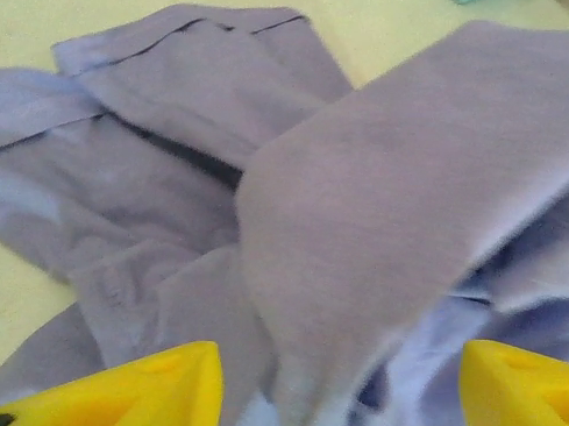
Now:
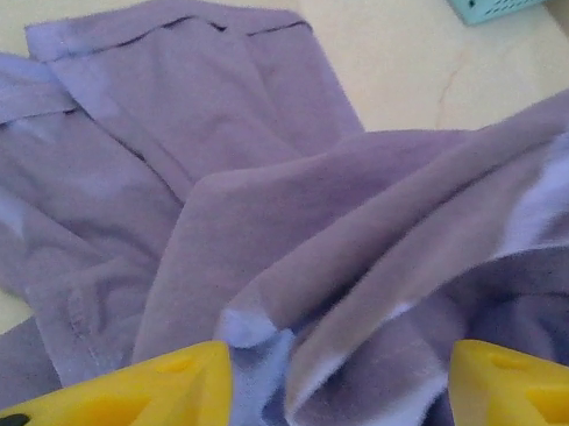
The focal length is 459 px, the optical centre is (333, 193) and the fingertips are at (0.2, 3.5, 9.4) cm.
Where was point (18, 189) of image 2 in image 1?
[58, 187]
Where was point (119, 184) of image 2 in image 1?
[148, 174]
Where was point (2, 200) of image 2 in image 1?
[46, 199]
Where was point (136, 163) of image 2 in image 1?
[163, 154]
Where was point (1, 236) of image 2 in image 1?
[47, 230]
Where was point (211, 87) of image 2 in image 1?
[228, 81]
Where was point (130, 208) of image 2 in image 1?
[162, 194]
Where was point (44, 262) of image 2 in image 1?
[87, 249]
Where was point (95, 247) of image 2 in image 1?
[131, 232]
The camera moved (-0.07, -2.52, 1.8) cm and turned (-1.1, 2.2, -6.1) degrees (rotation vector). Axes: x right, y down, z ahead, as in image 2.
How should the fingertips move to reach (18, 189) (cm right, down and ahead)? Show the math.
Match in image 1: (58, 187)
Lens distortion: small
Corrected for the turn = (58, 187) rotated by (1.1, -2.2, 6.1) degrees = (36, 147)
Disparity in y = 147 − 189 = -42 px
Pixels from centre = 147 − 193 = -46 px
Depth = (focal length × move down − pixels from centre × move ahead) / disparity = (459 × (-2.52) − (-46) × 1.8) / (-42) = (-1156.68 − (-82.8)) / (-42) = -1073.88 / (-42) = 25.6 cm
Right of the camera ≈ -17.8 cm
Down from the camera ≈ -0.3 cm
From the fingertips = (right, down, depth) − fingertips = (-17.8, -0.3, 25.6) − (0.2, 3.5, 9.4) = (-18.0, -3.8, 16.2) cm
Is that point where the fingertips would close? no
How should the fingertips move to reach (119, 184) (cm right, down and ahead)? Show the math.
Match in image 1: (148, 174)
Lens distortion: small
Corrected for the turn = (148, 174) rotated by (1.1, -2.2, 6.1) degrees = (131, 144)
Disparity in y = 144 − 184 = -40 px
Pixels from centre = 144 − 193 = -49 px
Depth = (focal length × move down − pixels from centre × move ahead) / disparity = (459 × (-2.52) − (-49) × 1.8) / (-40) = (-1156.68 − (-88.2)) / (-40) = -1068.48 / (-40) = 26.7 cm
Right of the camera = (x − centre x) × depth / focal length = (119 − 333) × 26.7 / 459 = -12.4 cm
Down from the camera = (y − centre y) × depth / focal length = (184 − 193) × 26.7 / 459 = -0.5 cm
From the fingertips = (right, down, depth) − fingertips = (-12.4, -0.5, 26.7) − (0.2, 3.5, 9.4) = (-12.6, -4.0, 17.3) cm
Is that point where the fingertips would close? no
